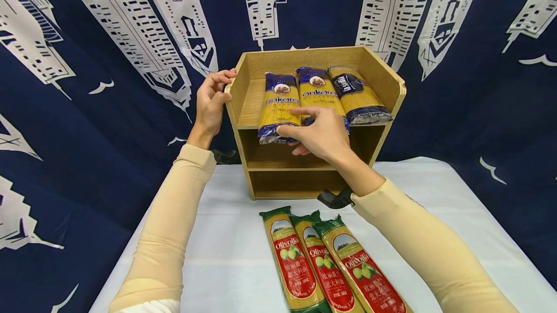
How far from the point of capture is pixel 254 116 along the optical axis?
44.9 centimetres

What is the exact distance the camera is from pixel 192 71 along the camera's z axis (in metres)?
0.558

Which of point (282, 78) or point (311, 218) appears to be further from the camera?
point (311, 218)

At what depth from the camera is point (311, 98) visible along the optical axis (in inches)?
17.64

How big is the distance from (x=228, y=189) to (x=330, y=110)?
0.477m

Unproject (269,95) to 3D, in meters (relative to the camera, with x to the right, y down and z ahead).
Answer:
(-0.007, -0.157, 0.475)

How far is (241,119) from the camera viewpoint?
44.3cm

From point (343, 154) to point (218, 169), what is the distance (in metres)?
0.545

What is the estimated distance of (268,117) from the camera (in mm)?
401

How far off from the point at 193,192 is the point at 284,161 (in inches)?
9.60

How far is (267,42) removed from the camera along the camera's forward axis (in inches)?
21.19

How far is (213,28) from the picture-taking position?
1.564 feet

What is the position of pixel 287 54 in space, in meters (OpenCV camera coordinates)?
(0.039, -0.303, 0.549)

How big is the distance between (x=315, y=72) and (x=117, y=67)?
0.516 m

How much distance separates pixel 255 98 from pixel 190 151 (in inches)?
9.05

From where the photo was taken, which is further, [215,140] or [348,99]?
[215,140]

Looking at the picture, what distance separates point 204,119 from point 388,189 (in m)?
0.329

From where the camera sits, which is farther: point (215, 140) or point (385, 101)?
point (215, 140)

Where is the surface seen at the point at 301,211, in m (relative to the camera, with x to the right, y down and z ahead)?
(0.084, 0.178, 0.605)

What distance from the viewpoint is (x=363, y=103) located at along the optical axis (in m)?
0.404

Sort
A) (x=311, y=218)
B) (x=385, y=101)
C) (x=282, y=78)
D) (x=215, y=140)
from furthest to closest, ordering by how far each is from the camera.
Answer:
(x=215, y=140) → (x=311, y=218) → (x=282, y=78) → (x=385, y=101)

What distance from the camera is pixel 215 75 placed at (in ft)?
1.321

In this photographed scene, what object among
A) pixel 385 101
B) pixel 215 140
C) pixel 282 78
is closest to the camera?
pixel 385 101
